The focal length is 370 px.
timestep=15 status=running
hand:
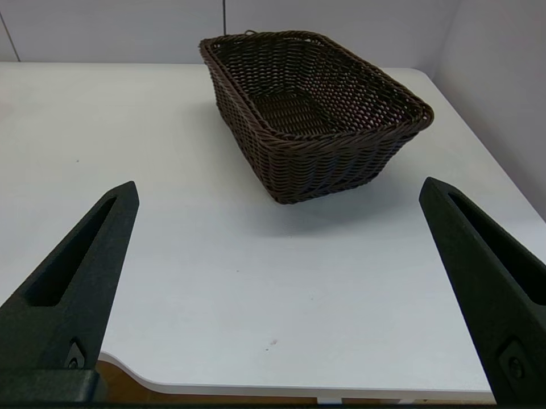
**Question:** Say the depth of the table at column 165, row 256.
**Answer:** about 34.4 cm

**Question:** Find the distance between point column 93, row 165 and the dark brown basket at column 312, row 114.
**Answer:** about 31.4 cm

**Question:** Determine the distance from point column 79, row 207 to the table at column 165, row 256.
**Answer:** about 12.6 cm

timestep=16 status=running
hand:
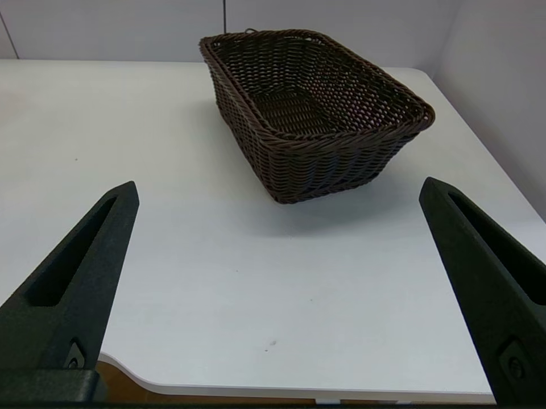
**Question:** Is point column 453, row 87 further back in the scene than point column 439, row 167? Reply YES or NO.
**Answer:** YES

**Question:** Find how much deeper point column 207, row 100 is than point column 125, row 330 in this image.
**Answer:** about 31.7 cm

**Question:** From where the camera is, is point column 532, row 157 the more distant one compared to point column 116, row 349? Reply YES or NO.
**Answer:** YES

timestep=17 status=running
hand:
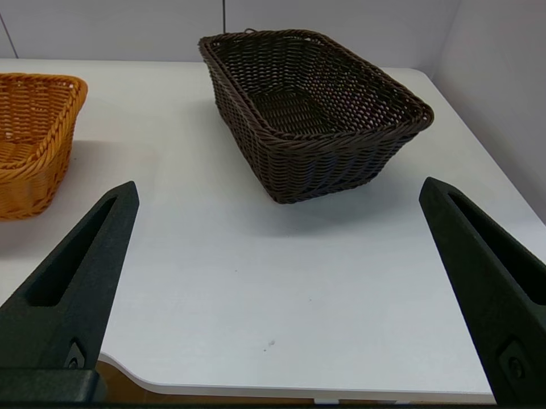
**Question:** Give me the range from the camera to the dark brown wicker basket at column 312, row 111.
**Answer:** about 55.5 cm

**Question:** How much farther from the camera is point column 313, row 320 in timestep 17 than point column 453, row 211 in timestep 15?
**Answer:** 19.4 cm

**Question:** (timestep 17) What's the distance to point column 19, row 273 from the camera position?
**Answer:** about 31.4 cm

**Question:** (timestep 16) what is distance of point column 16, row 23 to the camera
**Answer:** about 63.0 cm

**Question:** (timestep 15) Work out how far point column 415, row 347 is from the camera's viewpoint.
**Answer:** about 29.1 cm

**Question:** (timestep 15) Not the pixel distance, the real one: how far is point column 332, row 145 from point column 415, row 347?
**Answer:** about 18.1 cm

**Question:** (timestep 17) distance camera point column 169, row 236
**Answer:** about 36.2 cm

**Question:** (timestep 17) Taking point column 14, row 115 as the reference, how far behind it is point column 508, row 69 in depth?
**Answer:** about 8.5 cm

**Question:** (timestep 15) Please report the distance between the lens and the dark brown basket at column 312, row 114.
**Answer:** about 55.1 cm

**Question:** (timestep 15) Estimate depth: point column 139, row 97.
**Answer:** about 60.4 cm

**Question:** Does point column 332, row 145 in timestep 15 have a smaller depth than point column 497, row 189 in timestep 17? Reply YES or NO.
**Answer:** YES

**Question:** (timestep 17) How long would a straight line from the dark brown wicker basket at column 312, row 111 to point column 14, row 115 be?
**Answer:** about 40.1 cm

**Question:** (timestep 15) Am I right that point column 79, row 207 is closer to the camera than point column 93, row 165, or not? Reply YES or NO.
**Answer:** YES

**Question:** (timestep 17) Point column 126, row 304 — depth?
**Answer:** about 29.9 cm

